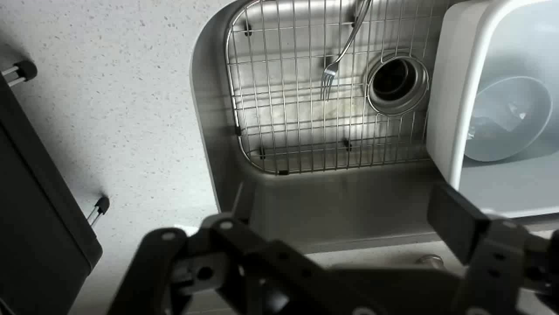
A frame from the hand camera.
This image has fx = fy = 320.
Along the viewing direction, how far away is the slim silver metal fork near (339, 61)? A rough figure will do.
I'd estimate 59 centimetres.
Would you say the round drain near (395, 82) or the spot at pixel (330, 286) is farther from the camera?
That would be the round drain near (395, 82).
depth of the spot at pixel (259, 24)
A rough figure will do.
The camera is 55 centimetres from the spot at pixel (259, 24).
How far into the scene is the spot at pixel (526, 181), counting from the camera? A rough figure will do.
The depth is 60 centimetres.
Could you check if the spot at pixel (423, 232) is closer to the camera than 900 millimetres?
Yep.
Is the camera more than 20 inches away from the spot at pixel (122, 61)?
Nope.
